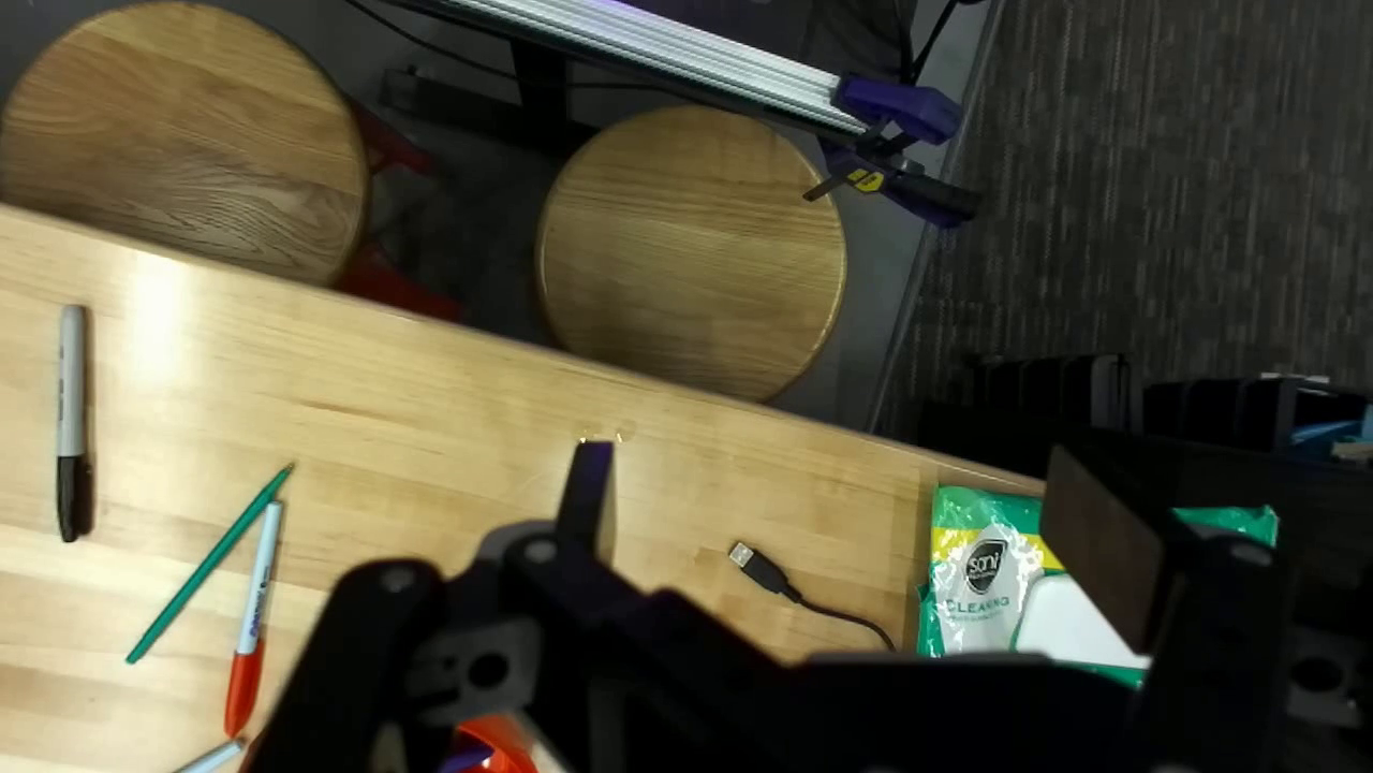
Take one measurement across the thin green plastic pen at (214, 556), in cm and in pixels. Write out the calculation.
Actual span ≈ 15.0 cm
Edges: (128, 662), (292, 462)
Apparent span = √((292 − 128)² + (662 − 462)²) = 259 px
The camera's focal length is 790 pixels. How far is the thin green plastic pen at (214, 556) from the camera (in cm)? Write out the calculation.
Distance = focal length × actual span / apparent span = 790 × 15.0 / 259 = 45.8 cm
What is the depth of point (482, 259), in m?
1.365
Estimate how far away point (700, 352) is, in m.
0.807
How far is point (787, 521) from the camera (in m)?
0.527
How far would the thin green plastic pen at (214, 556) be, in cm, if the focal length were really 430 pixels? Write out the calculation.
Distance = focal length × actual span / apparent span = 430 × 15.0 / 259 = 24.9 cm
